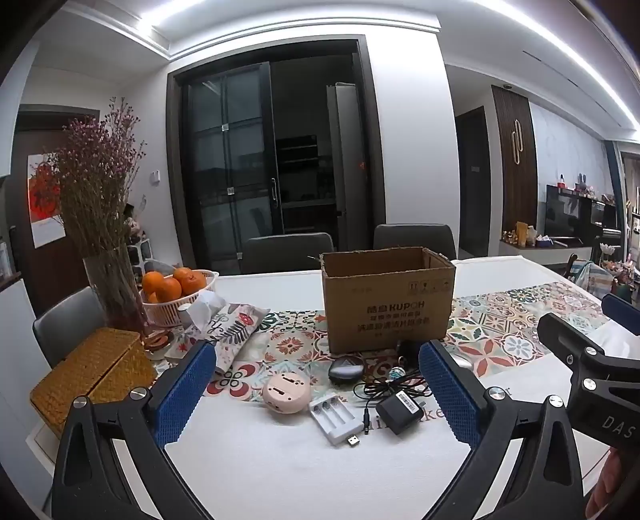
1. Please state where the white battery charger is relative to the camera as three numbers (x, y, z) in cm, using axes x right, y down, z forward.
(2.4, 19.7, 29.3)
2. What is the camera-relative position of the black power adapter, in cm, with the axes x right, y down, z forward?
(10.6, 17.1, 26.6)
3. Camera-frame coordinates of the floral tissue pouch (x right, y down, z forward), in cm?
(-16.7, 10.6, 44.7)
4. in camera coordinates (x right, y down, z forward), what is the position of the dark oval mouse? use cm.
(4.5, 15.0, 35.9)
